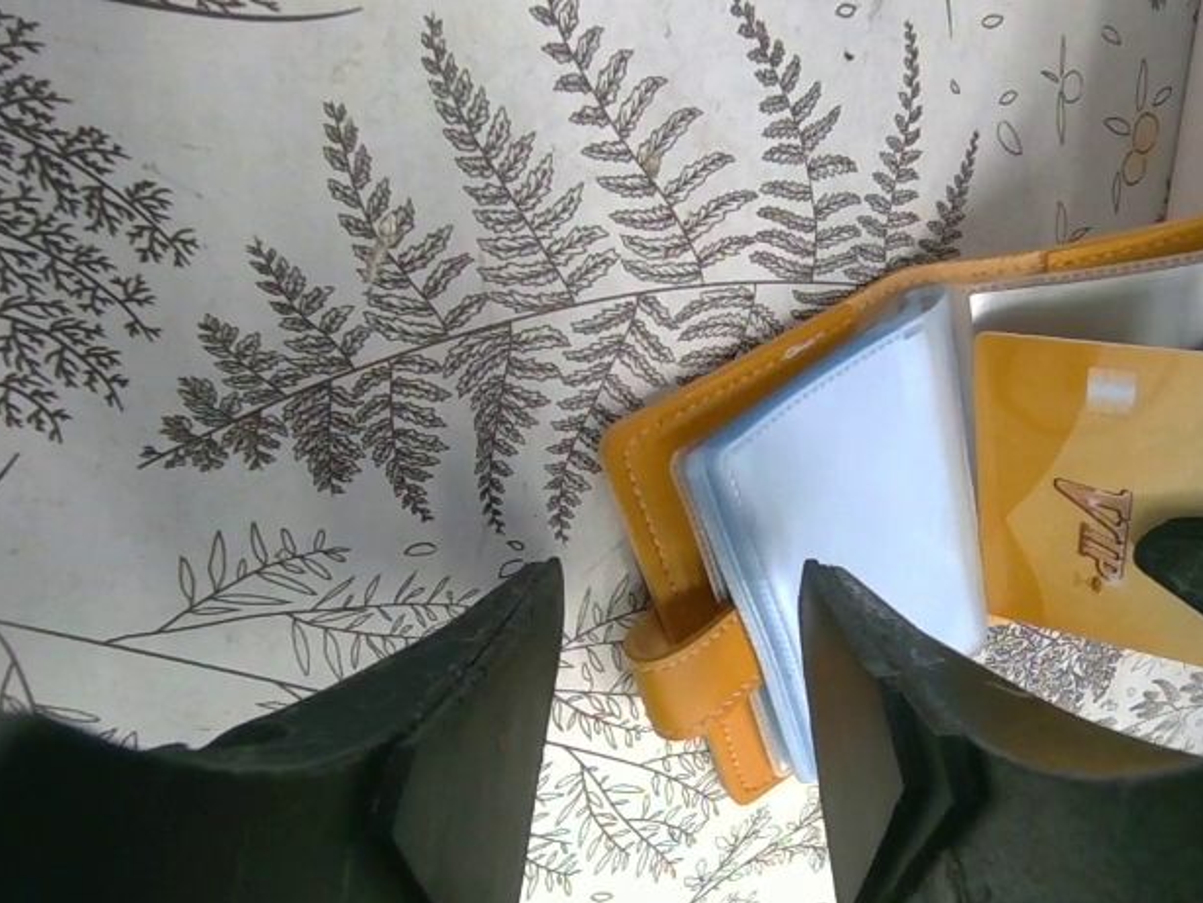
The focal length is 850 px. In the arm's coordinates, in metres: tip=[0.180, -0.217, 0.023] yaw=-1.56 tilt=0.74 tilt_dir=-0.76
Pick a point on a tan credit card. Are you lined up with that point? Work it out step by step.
Tan credit card: at (1123, 429)
Where the gripper would land if lowered straight down: (665, 569)
Gap right in the image ≈ 0.085 m
Gap up in the image ≈ 0.022 m
Image right, in the arm's axes = (cos(yaw), sin(yaw)) = (cos(-1.56), sin(-1.56)) = (0.011, -1.000)
Image up, in the arm's axes = (-sin(yaw), cos(yaw)) = (1.000, 0.011)
Move = gap right × image right + gap up × image up = 0.085 × (0.011, -1.000) + 0.022 × (1.000, 0.011) = (0.023, -0.085) m
New position = tip + move = (0.180, -0.217) + (0.023, -0.085) = (0.203, -0.302) m
Distance to move = √(0.023² + (-0.085)²) = 0.088 m
Lined up (within 0.02 m)? 0.088 ≥ 0.02, so no
